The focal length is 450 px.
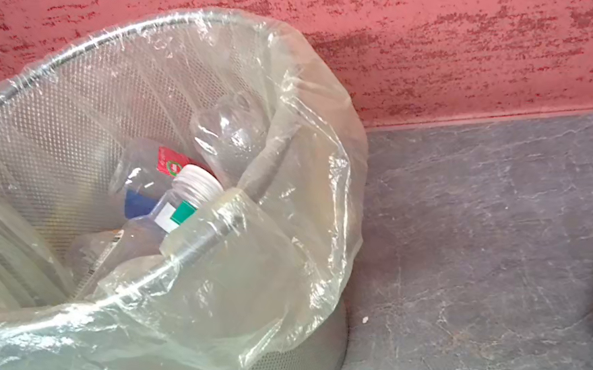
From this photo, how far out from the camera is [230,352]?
9.10 inches

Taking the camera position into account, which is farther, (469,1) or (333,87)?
(469,1)

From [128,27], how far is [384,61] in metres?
0.33

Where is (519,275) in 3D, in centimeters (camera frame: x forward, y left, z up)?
(45.1, -23.4, -8.9)

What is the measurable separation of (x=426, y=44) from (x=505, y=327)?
33.5 cm

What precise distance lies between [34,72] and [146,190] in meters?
0.12

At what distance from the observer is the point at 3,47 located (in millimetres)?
722

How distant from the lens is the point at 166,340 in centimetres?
21.4

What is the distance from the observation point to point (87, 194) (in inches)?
16.94

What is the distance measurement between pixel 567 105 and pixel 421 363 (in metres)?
0.40

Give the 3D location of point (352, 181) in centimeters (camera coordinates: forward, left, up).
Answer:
(24.6, -3.1, 0.1)

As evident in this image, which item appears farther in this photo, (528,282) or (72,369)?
(528,282)

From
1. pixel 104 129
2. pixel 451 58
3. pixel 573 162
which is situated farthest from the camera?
pixel 451 58

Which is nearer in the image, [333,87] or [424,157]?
[333,87]

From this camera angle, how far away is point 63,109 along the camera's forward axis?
0.40 meters

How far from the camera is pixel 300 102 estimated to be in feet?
0.84

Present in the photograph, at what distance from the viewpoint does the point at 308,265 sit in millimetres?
240

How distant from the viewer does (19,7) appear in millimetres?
663

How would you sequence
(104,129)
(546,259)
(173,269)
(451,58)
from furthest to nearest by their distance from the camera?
(451,58) → (546,259) → (104,129) → (173,269)

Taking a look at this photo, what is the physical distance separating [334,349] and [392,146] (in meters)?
0.30

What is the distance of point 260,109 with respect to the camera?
0.39 meters

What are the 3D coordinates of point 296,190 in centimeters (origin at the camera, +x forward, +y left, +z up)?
(23.7, -0.1, -0.3)

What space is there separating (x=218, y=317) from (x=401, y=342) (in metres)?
0.28
